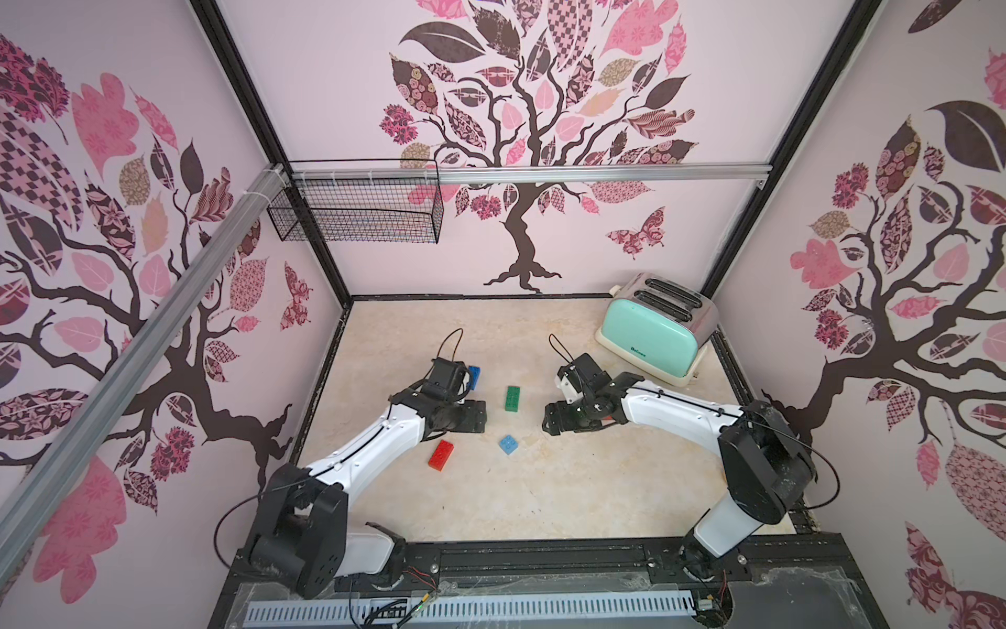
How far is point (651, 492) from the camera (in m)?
0.849
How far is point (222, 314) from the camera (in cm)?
74.5
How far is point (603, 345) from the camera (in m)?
1.091
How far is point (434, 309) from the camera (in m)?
1.211
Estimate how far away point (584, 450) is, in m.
0.912
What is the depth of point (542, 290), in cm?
127.0
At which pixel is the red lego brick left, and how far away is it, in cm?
(438, 459), 88.0 cm
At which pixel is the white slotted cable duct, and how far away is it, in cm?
(675, 605), 71.8 cm
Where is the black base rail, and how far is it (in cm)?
(807, 567), 75.5 cm
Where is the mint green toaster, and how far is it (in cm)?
(665, 328), 92.5 cm
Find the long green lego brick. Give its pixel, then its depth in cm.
(513, 395), 99.1 cm
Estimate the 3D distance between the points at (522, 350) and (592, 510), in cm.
45.6
